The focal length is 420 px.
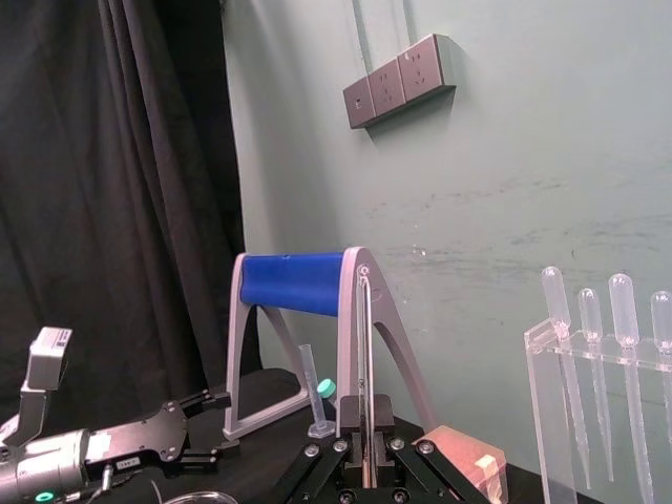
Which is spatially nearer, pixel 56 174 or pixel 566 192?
pixel 566 192

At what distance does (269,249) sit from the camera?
143.5 cm

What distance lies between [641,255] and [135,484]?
75.1 centimetres

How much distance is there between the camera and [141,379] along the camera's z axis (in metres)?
1.131

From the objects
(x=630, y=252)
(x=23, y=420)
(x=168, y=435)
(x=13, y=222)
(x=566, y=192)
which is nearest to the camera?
(x=23, y=420)

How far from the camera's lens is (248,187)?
1.458 meters

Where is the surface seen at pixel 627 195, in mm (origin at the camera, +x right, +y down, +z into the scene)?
(383, -84, 547)

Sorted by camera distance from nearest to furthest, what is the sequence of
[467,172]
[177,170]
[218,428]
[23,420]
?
1. [23,420]
2. [218,428]
3. [467,172]
4. [177,170]

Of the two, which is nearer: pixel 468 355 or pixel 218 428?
pixel 218 428

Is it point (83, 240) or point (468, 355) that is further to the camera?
point (83, 240)

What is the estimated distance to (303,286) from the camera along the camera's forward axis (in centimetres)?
49.4

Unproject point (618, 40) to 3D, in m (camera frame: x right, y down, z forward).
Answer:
(0.354, -0.277, 0.520)

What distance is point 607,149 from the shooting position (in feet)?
1.819

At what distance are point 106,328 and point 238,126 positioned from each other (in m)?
0.748

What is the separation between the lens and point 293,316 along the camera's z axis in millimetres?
1349

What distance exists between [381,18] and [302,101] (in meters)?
0.333

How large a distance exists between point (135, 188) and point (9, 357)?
1.815ft

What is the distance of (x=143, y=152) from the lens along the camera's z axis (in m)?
1.009

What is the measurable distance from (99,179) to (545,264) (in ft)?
3.681

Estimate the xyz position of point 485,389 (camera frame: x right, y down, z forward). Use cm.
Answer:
(28.6, 25.6, 80.9)

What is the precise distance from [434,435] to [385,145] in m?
0.610

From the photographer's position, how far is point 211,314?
3.243ft

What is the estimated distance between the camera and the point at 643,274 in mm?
552
